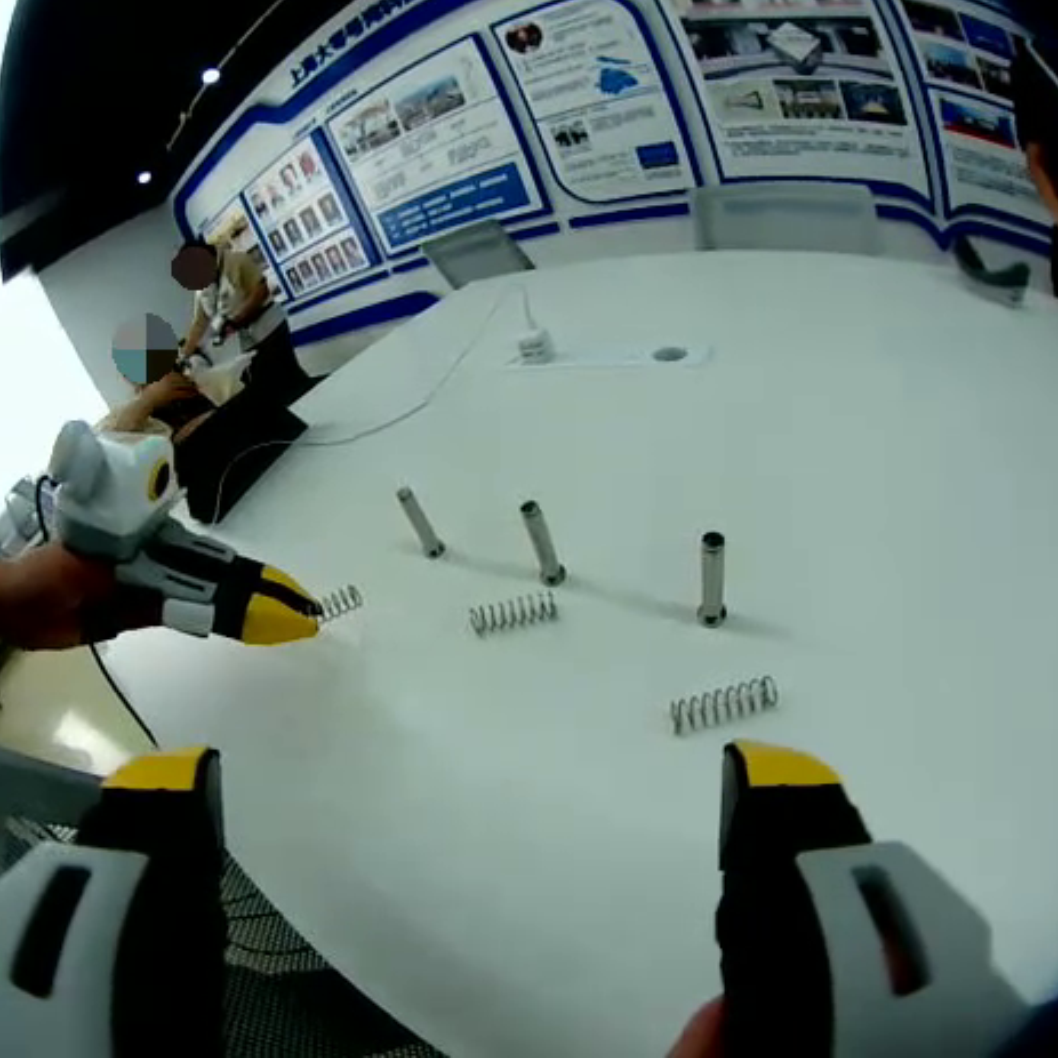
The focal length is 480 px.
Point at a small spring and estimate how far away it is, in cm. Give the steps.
Location: (522, 611)
Opposite edges: (469, 623), (556, 603)
Size in pixels = sqrt((556 - 469)**2 + (623 - 603)**2) = 89 px
Actual size ~ 5.5 cm
Distance = focal length * actual size / size in pixels = 480 * 5.5 / 89 = 29.7 cm
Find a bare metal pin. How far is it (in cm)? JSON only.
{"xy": [430, 542], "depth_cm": 35.8}
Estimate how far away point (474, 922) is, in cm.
15.8
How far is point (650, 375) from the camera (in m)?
0.466
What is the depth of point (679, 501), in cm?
31.5
